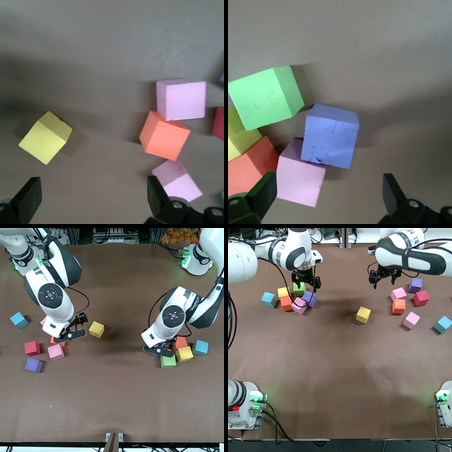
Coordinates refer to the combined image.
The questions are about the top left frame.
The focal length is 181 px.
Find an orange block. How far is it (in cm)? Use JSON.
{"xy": [164, 135], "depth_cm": 30.5}
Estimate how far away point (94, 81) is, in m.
0.337
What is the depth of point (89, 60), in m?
0.326
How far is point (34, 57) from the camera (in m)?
0.323
